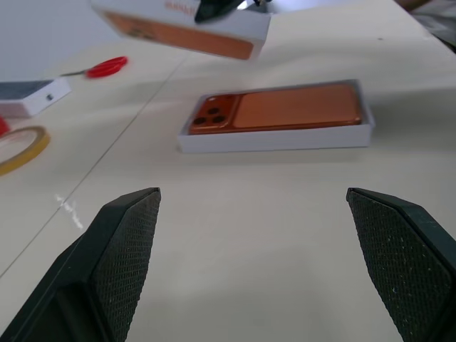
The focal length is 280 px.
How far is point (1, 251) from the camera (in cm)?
22.7
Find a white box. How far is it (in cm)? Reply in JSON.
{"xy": [23, 99], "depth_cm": 44.2}
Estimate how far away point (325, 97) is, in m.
0.266
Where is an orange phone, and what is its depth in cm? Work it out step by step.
Location: (260, 103)
Edge pixels: (194, 117), (359, 103)
Apparent size = sqrt((359 - 194)^2 + (117 - 103)^2) = 166 px
Real size ≈ 15.4 cm
Distance from the camera = focal length * real size / apparent size = 280 * 15.4 / 166 = 26.0 cm
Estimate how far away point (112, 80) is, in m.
0.506
